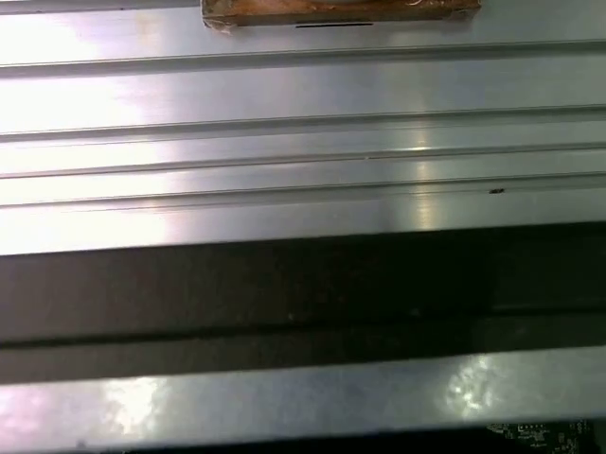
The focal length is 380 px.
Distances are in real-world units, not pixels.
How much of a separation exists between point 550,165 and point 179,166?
222 mm

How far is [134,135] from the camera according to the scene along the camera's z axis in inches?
8.48

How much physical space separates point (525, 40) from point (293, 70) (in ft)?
0.454

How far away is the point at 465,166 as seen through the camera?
0.735 ft

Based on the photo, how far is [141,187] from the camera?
218mm

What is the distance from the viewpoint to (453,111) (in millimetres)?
220

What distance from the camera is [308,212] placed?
0.731ft

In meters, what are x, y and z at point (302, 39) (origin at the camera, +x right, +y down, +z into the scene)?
(0.001, -0.111, 0.217)

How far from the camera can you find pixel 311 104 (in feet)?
0.712

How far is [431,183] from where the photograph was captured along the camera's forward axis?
22.4 centimetres

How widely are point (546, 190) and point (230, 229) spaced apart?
19.2 centimetres

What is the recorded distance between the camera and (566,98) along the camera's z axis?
22.1cm

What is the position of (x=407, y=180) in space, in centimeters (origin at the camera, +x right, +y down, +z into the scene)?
(6.3, -3.0, 22.3)

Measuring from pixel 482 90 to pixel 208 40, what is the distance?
0.163m

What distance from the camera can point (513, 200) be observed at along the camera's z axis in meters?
0.226

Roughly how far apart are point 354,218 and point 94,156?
0.155 meters

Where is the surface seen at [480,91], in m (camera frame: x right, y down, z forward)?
(0.106, -0.082, 0.220)

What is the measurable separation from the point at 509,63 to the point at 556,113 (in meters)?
0.041
